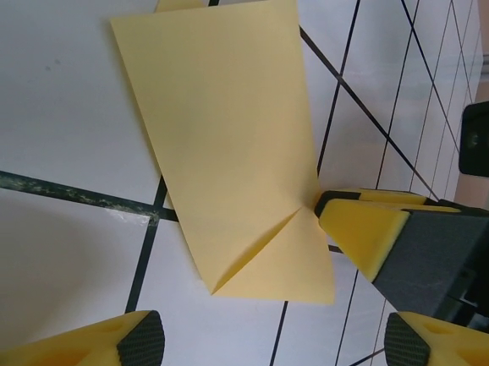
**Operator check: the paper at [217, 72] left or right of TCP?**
The side of the gripper that the paper at [217, 72] is on is the left.

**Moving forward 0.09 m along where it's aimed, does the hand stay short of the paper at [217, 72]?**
no

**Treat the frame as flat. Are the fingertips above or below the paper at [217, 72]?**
In the frame, the fingertips are below the paper at [217, 72].

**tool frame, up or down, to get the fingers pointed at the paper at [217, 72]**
For pointing at the paper at [217, 72], the required vertical shift in the gripper's own frame is up.

